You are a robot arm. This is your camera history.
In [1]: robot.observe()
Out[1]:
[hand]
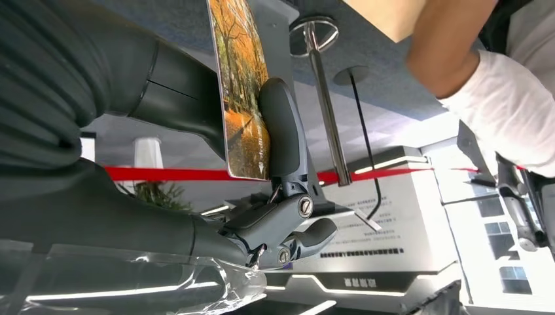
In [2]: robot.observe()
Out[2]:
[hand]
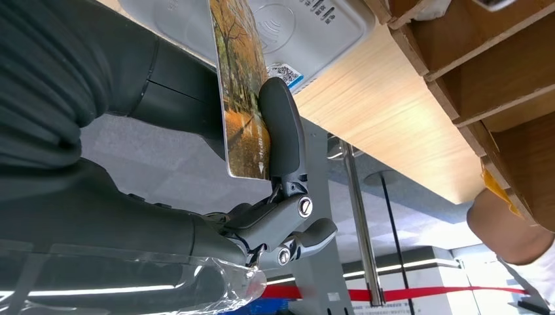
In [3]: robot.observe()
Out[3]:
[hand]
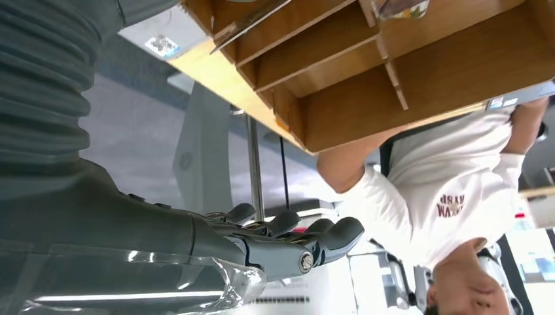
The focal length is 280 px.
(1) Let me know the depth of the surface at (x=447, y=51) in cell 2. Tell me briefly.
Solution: Depth: 12 cm.
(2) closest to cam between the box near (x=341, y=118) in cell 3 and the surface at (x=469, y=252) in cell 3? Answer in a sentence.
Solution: The box near (x=341, y=118) in cell 3 is closer to the camera.
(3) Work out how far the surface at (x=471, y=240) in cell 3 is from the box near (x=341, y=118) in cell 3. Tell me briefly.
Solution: roughly 76 cm
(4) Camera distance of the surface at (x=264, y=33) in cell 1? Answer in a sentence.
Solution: It's about 134 cm away.
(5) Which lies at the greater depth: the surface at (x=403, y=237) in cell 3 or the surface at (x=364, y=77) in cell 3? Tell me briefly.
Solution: Looks like the surface at (x=403, y=237) in cell 3.
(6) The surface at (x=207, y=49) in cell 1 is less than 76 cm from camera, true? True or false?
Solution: false
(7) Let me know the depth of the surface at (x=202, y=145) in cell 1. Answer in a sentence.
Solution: I'd estimate 351 cm.
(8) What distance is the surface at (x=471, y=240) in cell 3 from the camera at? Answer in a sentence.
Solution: The surface at (x=471, y=240) in cell 3 sits about 80 cm away.
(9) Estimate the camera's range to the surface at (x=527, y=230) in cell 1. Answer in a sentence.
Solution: I'd estimate 156 cm.
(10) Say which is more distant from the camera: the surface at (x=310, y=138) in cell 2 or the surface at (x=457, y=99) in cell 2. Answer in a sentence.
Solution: The more distant is the surface at (x=310, y=138) in cell 2.
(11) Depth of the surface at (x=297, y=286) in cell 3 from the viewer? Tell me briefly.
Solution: 606 cm or so.
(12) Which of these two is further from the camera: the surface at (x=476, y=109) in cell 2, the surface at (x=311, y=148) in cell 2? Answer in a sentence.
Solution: It's the surface at (x=311, y=148) in cell 2.
